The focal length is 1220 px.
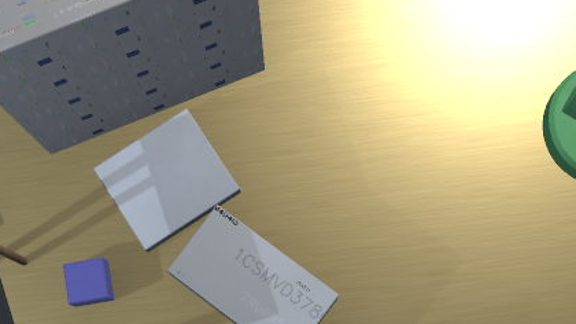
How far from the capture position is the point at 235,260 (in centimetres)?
101.9

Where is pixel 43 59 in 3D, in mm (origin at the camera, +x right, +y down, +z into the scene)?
(-172, -72, 850)

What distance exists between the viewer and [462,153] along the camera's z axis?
1.10m

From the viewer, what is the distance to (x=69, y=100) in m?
0.97

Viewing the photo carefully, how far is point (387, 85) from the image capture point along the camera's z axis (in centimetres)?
111.0

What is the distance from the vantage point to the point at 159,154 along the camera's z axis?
42.45 inches

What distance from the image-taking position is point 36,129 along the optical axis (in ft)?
3.30

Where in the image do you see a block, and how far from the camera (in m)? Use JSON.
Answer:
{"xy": [88, 282], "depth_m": 1.042}

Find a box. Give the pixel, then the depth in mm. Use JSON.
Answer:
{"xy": [166, 180], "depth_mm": 1074}

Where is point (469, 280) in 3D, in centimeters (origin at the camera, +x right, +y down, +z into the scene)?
(15.9, 10.4, 107.7)

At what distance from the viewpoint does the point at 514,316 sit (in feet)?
3.51

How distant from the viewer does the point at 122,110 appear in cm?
105.3
